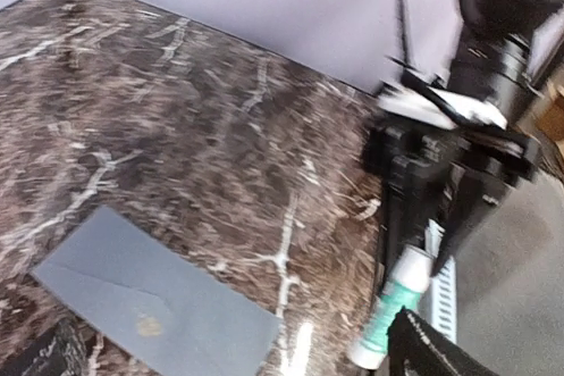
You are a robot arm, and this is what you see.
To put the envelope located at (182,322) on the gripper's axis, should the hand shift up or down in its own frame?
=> Down.
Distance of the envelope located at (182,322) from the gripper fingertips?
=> 258 mm.
